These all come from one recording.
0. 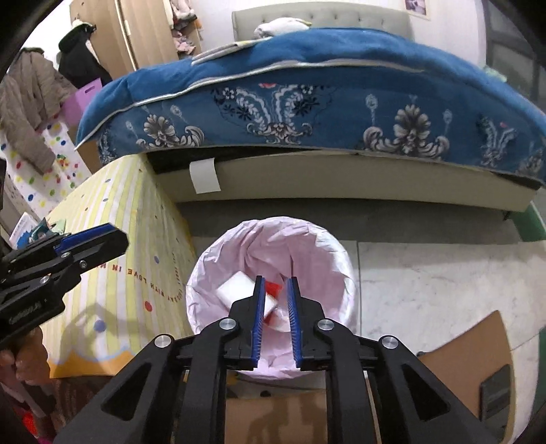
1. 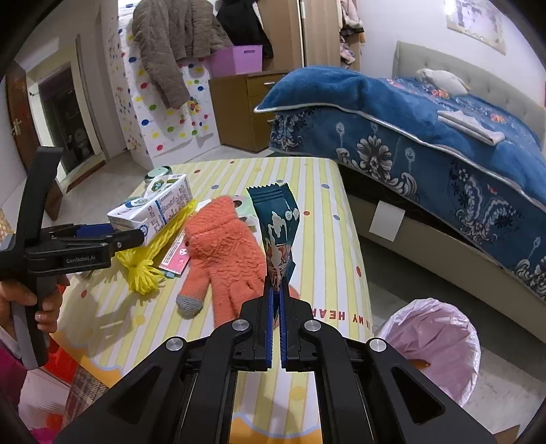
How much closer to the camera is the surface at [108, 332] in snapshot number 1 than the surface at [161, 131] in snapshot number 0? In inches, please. 10.2
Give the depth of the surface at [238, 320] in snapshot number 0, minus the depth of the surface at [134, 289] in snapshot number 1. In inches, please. -5.1
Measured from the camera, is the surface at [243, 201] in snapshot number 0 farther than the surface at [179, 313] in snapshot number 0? Yes
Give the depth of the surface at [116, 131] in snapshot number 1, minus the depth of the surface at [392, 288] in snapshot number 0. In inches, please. 58.8
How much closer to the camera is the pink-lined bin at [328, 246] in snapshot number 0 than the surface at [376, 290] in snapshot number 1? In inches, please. 12.0
